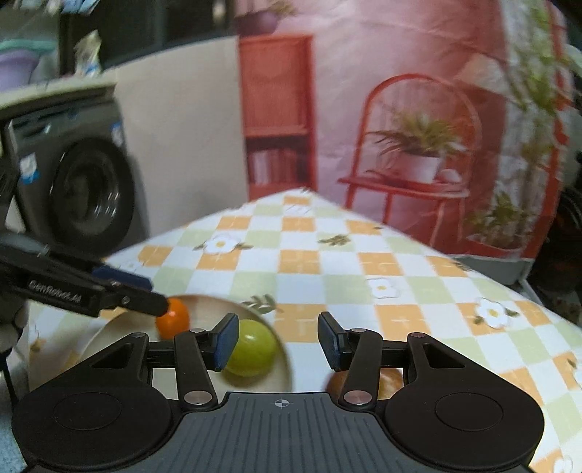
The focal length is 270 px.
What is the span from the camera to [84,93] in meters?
0.745

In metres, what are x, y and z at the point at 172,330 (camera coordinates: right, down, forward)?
(-0.099, 0.071, 0.233)

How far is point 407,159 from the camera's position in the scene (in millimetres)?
709

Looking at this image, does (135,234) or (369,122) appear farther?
(135,234)

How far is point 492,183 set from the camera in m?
0.690

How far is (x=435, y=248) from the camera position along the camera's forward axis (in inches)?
33.29

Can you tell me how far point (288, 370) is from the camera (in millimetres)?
193

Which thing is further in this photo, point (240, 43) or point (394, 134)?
point (394, 134)

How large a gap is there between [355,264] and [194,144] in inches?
37.57

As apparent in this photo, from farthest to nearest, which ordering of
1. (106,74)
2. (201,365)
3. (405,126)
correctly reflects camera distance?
1. (106,74)
2. (405,126)
3. (201,365)

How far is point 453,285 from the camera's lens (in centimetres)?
30.5

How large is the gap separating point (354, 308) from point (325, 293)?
3.9cm

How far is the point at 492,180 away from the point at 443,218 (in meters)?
0.240

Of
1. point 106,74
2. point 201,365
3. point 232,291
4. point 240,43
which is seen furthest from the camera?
point 106,74

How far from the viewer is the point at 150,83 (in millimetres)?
900

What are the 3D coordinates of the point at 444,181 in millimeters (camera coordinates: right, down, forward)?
(526, -230, 722)

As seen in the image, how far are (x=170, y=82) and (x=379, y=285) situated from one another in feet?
3.649

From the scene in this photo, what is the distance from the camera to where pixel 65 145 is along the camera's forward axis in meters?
0.676

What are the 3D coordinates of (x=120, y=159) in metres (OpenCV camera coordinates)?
(-0.671, -0.401, 0.961)

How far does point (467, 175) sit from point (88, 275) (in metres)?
0.956

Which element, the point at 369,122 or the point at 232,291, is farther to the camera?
the point at 369,122

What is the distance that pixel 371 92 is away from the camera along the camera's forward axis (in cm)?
61.9

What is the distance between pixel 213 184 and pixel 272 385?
105.4 cm
